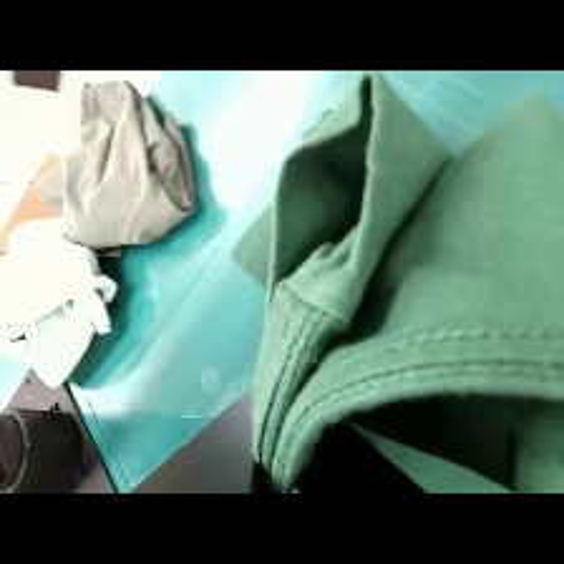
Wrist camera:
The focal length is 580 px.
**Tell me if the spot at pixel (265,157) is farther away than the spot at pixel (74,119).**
No

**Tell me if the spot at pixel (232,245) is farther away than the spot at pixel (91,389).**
No

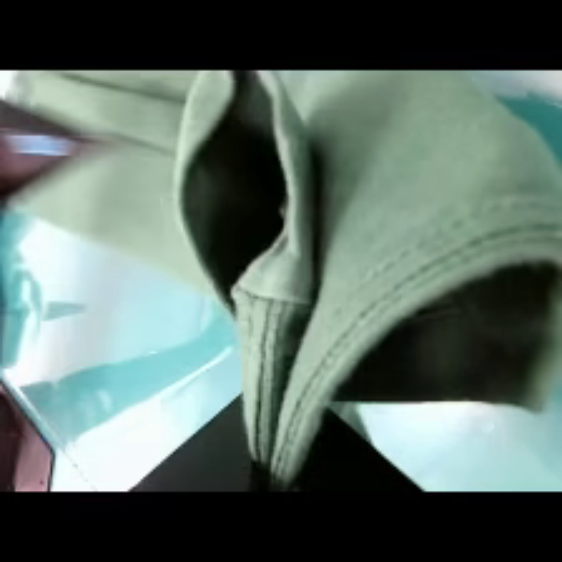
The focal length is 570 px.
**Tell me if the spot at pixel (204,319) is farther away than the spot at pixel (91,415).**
No

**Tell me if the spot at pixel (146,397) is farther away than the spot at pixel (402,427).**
Yes

